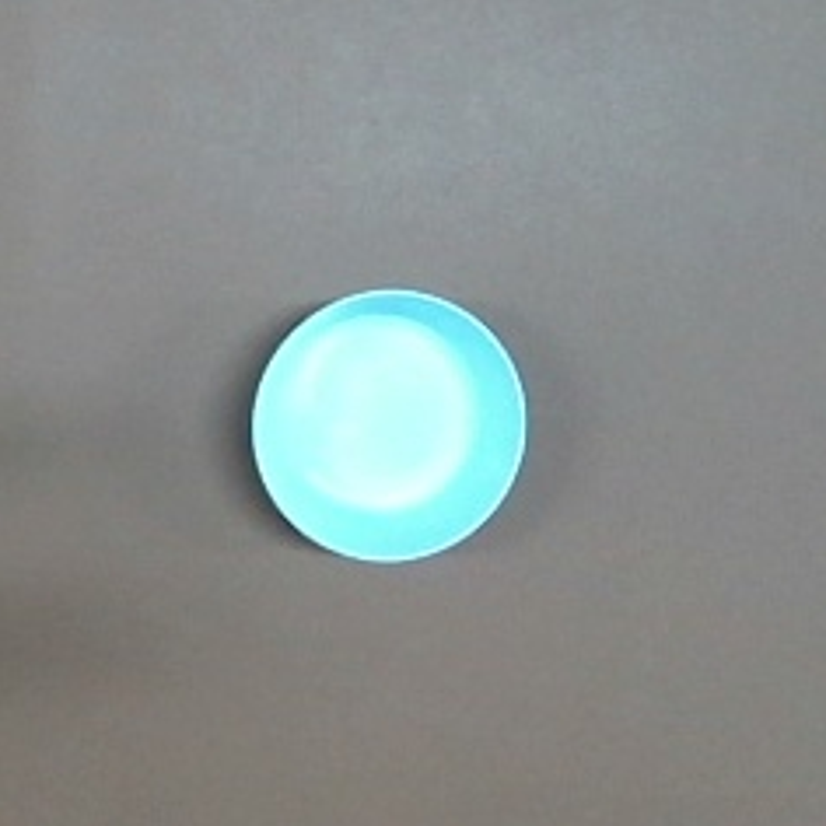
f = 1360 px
Depth to the blue bowl located at (390, 425), please. Give it in centimetres. Digits only.

62

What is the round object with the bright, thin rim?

It is a light blue bowl.

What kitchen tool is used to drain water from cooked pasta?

A colander

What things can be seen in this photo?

A light blue bowl, a grey surface

Would the blue bowl located at (390, 425) go between two walls 5 centimeters apart?

No.

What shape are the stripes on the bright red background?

The background is plain grey, without stripes.

